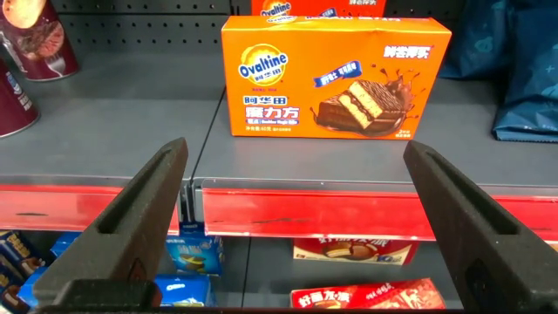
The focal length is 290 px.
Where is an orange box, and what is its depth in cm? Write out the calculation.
Pixel: (336, 74)
Edge pixels: (225, 74), (435, 79)
Size in pixels = √((435 − 225)² + (79 − 74)²) = 210 px
Actual size ≈ 17.6 cm
Depth = focal length × actual size / size in pixels = 290 × 17.6 / 210 = 24.3 cm
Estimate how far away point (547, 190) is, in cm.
22.4
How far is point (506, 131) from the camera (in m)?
0.273
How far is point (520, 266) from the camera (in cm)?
6.5
